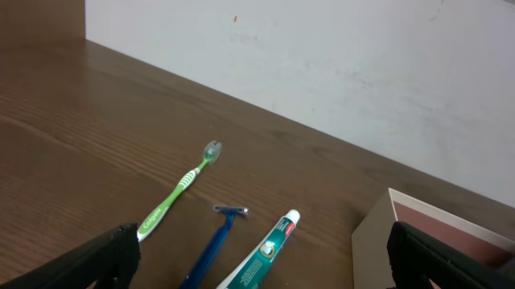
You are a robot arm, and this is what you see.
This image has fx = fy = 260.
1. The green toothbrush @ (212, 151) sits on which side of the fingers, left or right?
I'd say left.
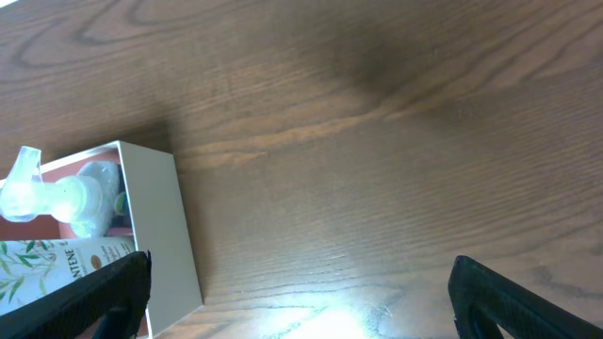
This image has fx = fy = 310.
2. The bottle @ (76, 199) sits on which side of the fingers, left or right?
I'd say left.
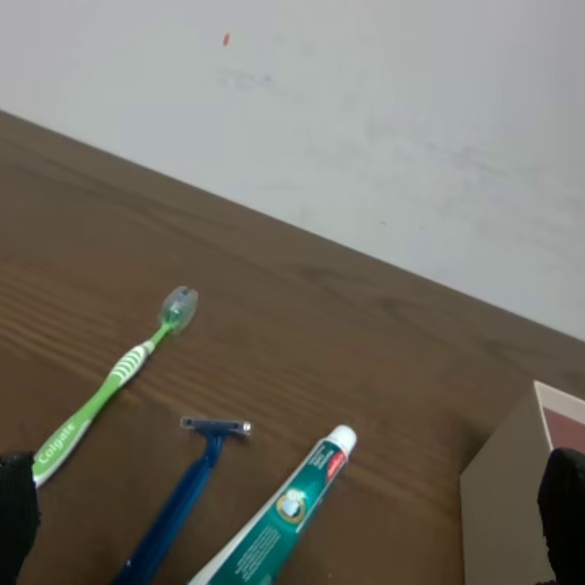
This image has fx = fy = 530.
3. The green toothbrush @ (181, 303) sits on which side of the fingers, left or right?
I'd say left.
